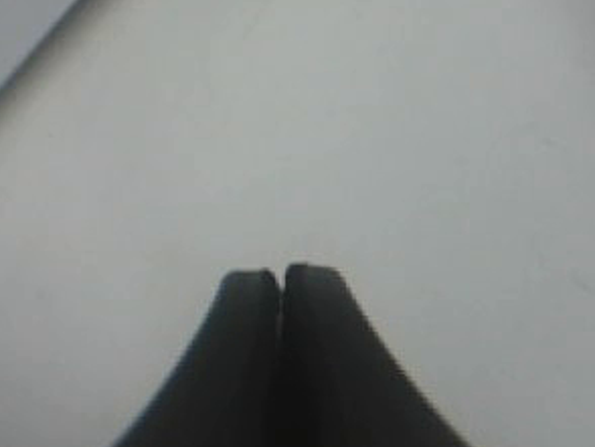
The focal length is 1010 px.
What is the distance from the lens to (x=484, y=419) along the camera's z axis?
222mm

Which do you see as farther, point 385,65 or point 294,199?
point 294,199

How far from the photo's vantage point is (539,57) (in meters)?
0.21

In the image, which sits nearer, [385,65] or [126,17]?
[385,65]

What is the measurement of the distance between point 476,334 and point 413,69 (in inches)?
2.31

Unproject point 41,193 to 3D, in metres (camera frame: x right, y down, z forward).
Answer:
(-0.079, -0.009, 0.311)

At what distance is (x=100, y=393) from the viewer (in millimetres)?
299

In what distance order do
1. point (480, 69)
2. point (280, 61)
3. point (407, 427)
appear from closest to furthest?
point (407, 427) → point (480, 69) → point (280, 61)

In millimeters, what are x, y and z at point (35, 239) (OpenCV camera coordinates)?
(-81, 5, 314)

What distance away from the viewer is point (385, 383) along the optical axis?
0.304ft

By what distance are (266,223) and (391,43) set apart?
0.188ft

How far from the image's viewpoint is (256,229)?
0.846 feet

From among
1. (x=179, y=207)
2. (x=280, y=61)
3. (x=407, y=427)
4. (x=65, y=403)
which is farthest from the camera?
(x=65, y=403)

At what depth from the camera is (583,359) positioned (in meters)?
0.21

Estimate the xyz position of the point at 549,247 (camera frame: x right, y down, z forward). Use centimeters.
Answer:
(5.1, 0.5, 20.9)

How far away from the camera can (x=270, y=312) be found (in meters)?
0.11

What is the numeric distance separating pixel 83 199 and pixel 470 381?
131mm

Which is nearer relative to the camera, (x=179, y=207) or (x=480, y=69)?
(x=480, y=69)

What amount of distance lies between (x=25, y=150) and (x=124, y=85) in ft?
0.16

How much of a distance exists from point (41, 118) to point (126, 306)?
0.217 feet

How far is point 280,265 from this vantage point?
254 millimetres

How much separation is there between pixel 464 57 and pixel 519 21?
15mm

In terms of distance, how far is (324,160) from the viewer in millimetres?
243
